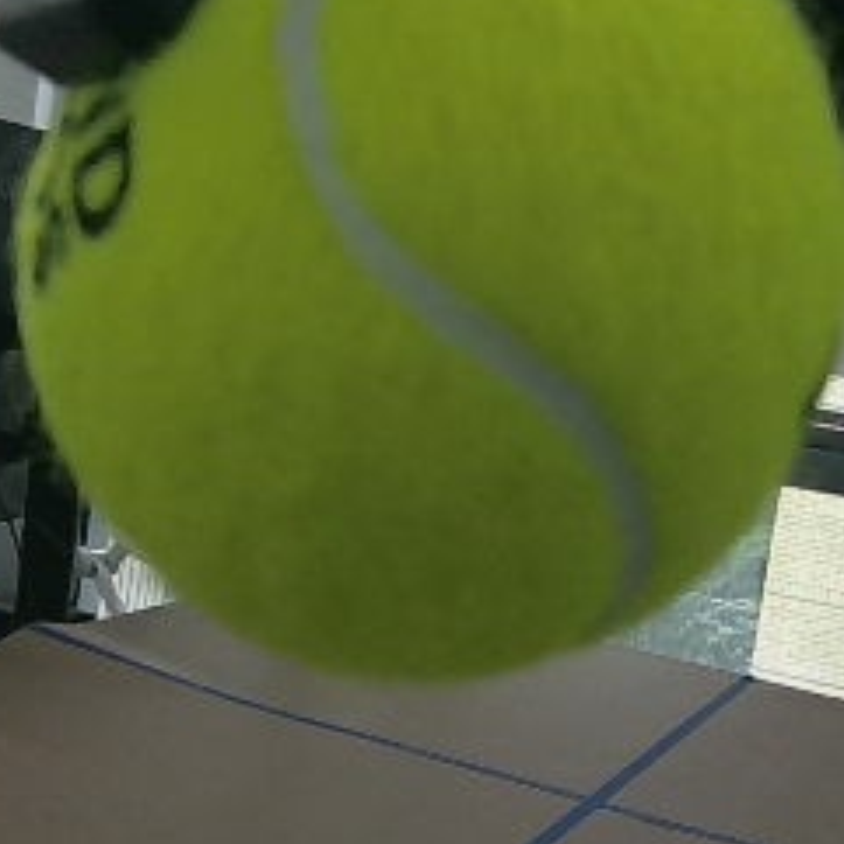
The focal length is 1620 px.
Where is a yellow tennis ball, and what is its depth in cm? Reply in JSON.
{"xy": [436, 285], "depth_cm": 11.0}
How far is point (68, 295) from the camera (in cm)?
12.3
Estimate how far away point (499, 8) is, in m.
0.111
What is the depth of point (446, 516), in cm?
11.8
